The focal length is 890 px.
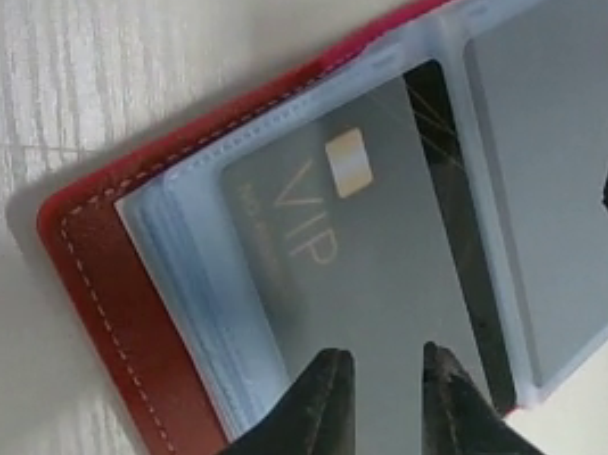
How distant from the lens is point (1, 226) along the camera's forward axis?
5.44 inches

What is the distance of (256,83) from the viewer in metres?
0.161

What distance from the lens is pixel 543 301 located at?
0.682 feet

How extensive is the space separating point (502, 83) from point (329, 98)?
47mm

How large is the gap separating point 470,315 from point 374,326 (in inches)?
1.09

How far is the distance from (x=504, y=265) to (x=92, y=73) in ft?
0.331

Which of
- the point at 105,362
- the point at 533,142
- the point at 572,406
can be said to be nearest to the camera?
the point at 105,362

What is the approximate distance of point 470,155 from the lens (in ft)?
0.610

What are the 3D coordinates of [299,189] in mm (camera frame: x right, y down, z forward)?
(-1, -7, 161)

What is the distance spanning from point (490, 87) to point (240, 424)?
0.283 ft

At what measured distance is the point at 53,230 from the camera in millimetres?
142

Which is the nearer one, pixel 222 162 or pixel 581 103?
pixel 222 162

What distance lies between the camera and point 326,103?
161mm

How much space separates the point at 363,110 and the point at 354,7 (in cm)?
2.1

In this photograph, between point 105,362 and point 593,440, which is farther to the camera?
point 593,440

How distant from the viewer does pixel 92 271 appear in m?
0.145

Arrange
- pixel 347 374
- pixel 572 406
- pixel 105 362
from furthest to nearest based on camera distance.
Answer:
1. pixel 572 406
2. pixel 105 362
3. pixel 347 374

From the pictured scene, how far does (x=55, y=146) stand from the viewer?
0.464ft

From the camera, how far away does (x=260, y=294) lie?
0.161 metres

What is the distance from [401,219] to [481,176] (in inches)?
0.94

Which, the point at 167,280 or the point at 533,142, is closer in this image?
the point at 167,280

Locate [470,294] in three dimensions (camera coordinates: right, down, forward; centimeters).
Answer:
(3.7, 1.5, 19.3)

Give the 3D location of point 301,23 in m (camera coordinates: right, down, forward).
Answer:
(0.000, -0.037, 0.165)
